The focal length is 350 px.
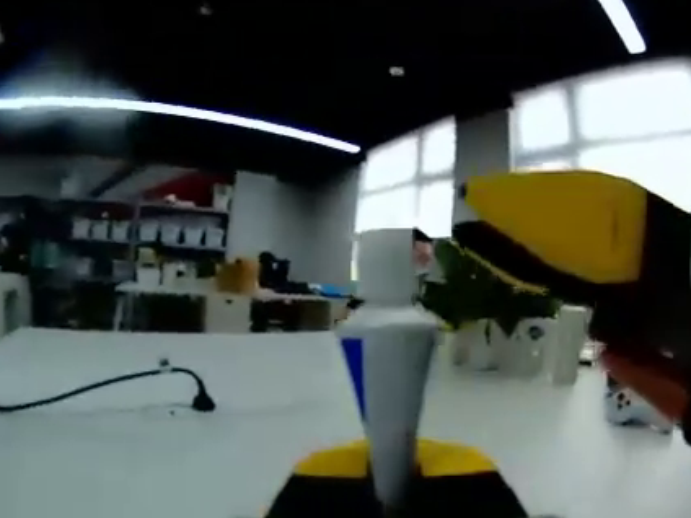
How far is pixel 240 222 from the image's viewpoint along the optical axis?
4.990 metres

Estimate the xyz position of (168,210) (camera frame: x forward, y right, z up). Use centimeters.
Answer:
(448.0, -259.9, 73.6)

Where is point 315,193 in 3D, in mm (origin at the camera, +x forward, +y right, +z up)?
(5651, -520, 1106)

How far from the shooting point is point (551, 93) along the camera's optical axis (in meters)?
2.230

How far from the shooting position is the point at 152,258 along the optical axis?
277.3 centimetres

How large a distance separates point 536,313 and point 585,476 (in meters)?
0.542

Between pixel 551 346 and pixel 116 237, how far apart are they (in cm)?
511.4

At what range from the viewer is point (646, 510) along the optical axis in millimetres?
152

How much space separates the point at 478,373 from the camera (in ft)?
2.359

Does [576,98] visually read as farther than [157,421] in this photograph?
Yes

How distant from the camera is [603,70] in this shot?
5.767ft

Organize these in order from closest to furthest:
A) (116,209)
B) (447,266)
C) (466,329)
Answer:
(466,329)
(447,266)
(116,209)

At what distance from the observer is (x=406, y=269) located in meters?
0.082

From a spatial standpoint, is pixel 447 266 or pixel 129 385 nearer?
pixel 129 385

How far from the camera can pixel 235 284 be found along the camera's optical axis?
2.906 meters

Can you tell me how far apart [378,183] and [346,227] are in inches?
32.85

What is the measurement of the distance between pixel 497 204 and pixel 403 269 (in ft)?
0.108

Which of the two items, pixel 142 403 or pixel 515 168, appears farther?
pixel 515 168

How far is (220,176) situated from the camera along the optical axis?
496.7 centimetres

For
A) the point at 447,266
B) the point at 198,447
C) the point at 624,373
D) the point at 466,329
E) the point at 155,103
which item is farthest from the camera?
the point at 155,103

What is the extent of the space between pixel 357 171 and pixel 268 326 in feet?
7.782

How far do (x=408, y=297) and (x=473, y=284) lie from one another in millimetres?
813

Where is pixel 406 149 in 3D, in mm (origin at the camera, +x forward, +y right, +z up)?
(3801, 681, 1296)
